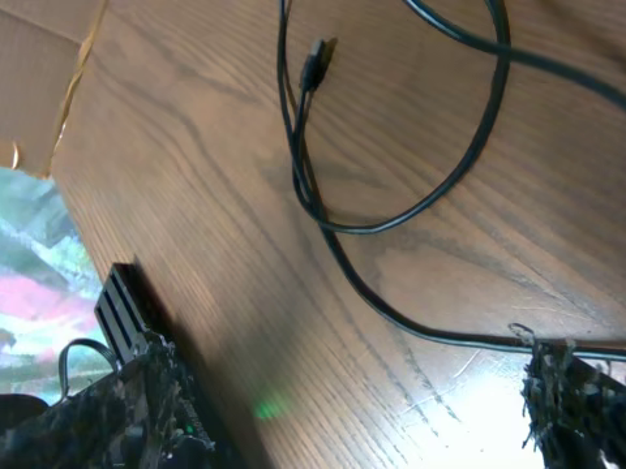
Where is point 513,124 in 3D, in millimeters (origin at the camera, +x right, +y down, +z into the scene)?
(95, -52, 193)

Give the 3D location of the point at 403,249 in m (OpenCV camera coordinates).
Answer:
(0.049, 0.008, 0.226)

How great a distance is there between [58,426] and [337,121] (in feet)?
0.771

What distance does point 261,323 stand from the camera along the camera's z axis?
0.296 meters

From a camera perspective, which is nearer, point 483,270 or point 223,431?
point 483,270

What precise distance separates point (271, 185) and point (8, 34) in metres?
0.516

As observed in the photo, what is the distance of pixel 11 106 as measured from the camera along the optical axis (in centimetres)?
62.6

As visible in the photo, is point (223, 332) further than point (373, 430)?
Yes

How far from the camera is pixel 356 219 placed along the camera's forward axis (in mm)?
251

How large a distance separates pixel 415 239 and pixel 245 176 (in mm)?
159

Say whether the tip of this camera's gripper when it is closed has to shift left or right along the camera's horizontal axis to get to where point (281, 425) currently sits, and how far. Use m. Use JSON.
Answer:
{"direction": "left", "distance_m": 0.026}

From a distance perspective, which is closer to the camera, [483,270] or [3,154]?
[483,270]

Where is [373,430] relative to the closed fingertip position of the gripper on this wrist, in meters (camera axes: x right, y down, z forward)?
(0.027, 0.070, 0.129)

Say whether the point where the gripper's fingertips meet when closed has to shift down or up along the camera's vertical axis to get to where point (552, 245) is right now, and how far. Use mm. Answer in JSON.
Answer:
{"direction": "up", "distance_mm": 30}

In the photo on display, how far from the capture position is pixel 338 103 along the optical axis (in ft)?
0.898

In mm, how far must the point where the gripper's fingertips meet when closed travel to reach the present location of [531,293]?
123

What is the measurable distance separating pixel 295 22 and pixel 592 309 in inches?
10.73

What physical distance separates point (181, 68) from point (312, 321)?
0.303 metres

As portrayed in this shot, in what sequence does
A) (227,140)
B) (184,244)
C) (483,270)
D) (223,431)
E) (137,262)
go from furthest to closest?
(137,262) → (184,244) → (227,140) → (223,431) → (483,270)

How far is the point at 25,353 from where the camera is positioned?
2.809 ft

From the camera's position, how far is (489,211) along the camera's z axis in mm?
196

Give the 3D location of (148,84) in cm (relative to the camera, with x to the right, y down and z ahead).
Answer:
(-18.1, -16.6, 47.5)

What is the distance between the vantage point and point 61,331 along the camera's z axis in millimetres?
873

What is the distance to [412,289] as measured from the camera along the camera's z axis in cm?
21.9

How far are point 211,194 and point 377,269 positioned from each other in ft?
0.590

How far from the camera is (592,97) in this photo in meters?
0.171

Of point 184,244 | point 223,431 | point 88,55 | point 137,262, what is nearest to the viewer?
point 223,431
